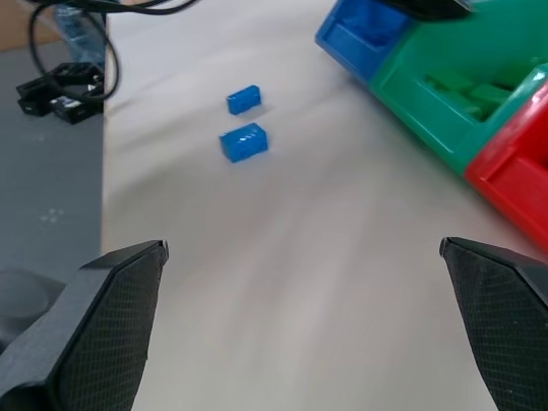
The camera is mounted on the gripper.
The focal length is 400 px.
Between the blue blocks seen at 245,141 and the spot at 489,295, the one more in the foreground is the spot at 489,295.
The spot at 106,166 sits 32cm from the camera.
Depth-wise, of the spot at 435,106 and the spot at 358,405, the nearer is the spot at 358,405.
Relative to the camera, the spot at 224,182 sits at a depth of 29cm.
Relative to the camera, the spot at 358,163 sits at a depth of 28cm.
Measured point to point, the blue blocks seen at 245,141 and the spot at 489,295 are 24cm apart.
The camera sees the spot at 237,164 at a depth of 30cm.
